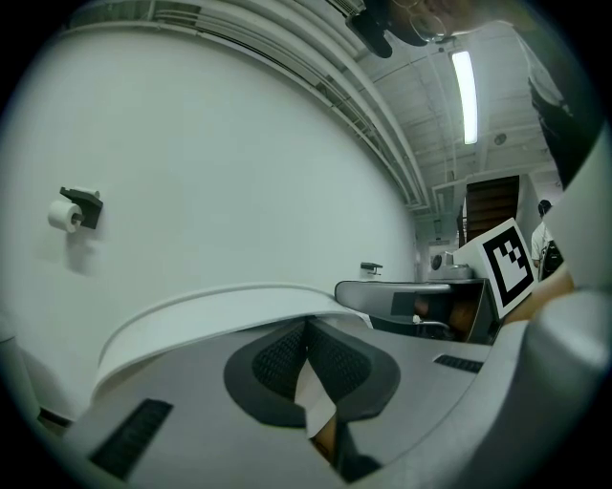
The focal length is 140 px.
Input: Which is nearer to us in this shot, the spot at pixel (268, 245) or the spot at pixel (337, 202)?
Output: The spot at pixel (268, 245)
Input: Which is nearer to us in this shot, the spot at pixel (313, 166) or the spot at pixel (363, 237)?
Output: The spot at pixel (313, 166)
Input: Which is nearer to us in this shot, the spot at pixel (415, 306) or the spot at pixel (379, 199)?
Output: The spot at pixel (415, 306)
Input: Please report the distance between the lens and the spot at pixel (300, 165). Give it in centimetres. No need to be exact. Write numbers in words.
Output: Eighty-four centimetres
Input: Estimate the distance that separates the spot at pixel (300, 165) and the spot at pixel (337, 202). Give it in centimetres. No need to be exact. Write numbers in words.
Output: Thirty-eight centimetres
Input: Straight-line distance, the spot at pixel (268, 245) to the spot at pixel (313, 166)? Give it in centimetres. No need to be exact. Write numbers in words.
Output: Sixty-four centimetres
